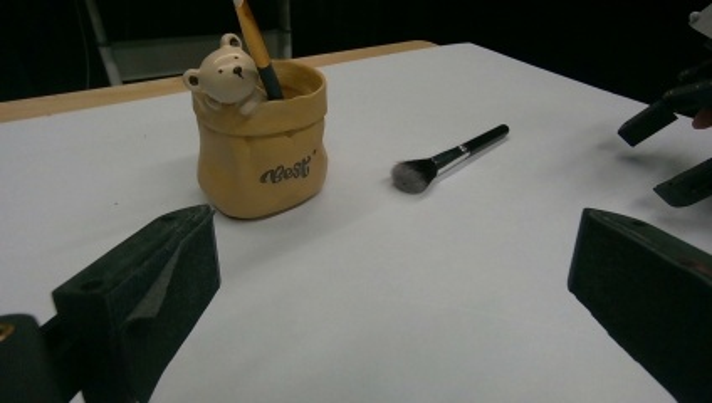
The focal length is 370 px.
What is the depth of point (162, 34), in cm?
143.9
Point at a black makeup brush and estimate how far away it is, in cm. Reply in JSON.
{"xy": [413, 173], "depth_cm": 26.2}
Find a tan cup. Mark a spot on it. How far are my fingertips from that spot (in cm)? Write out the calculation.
Where the fingertips would meet: at (387, 225), depth ≈ 11.4 cm
Tan cup: at (262, 153), depth ≈ 20.5 cm
Ahead = object depth − fingertip depth = 20.5 − 11.4 = 9.1 cm
Right of the fingertips ≈ -6.2 cm
Down from the fingertips ≈ -3.5 cm
Straight-line distance = √(ahead² + right² + down²) = √(9.1² + (-6.2)² + (-3.5)²) = 11.6 cm
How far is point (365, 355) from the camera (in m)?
0.168
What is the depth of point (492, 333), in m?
0.183
